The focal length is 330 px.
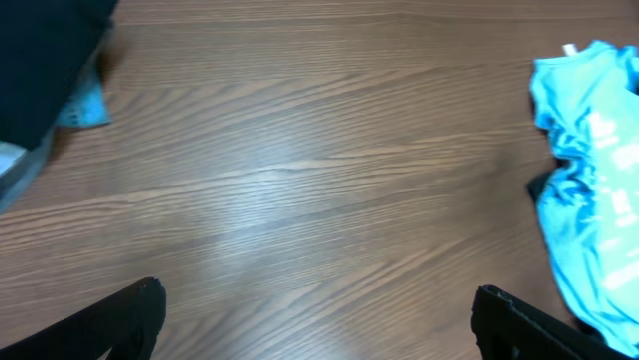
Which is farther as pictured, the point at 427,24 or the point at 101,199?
the point at 427,24

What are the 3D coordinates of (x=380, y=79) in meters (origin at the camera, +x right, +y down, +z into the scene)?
(0.095, -0.160, 0.510)

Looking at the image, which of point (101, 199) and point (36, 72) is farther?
point (101, 199)

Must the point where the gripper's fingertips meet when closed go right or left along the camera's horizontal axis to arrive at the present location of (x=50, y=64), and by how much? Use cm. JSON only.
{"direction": "left", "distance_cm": 23.7}

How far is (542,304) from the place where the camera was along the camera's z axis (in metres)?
0.54

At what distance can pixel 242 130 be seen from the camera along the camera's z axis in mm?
429

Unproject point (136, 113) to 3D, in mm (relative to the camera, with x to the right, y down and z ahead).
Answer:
(-225, -82, 392)

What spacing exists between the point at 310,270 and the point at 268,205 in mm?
101

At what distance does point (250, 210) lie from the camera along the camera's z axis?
0.41 m

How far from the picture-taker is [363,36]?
514 millimetres

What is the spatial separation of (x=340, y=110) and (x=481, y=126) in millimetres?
261

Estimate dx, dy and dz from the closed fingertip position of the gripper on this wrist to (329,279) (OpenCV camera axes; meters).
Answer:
(0.013, 0.097, 0.337)

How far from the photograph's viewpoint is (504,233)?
53.6 centimetres

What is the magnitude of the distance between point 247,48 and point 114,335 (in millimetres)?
440

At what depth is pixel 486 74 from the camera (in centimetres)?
58.3

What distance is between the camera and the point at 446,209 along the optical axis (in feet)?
1.67

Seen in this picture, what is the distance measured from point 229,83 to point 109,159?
0.567 ft

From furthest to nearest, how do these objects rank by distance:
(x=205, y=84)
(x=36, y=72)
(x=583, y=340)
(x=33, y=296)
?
1. (x=205, y=84)
2. (x=33, y=296)
3. (x=36, y=72)
4. (x=583, y=340)

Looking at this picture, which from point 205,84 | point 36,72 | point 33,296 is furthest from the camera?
point 205,84

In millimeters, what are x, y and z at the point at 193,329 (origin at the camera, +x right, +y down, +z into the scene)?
(-148, 172, 373)

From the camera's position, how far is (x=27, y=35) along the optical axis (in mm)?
272

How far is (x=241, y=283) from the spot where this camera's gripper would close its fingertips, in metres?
0.33

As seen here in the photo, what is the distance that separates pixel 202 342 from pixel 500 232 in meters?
0.47

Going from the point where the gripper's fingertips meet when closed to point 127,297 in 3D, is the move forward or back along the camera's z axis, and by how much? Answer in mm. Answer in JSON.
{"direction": "back", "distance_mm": 17}

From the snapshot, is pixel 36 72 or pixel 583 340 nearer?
pixel 583 340

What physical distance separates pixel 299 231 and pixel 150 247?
17.8 cm

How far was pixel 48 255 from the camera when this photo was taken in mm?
342
